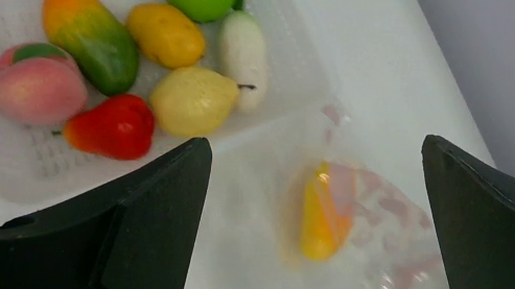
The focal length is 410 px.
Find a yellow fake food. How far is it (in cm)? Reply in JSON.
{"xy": [326, 223], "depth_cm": 47.2}
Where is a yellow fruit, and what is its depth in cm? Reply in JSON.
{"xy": [192, 101], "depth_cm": 40.4}
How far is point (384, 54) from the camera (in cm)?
68.8
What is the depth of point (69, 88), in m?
0.355
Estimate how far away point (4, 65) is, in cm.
33.8
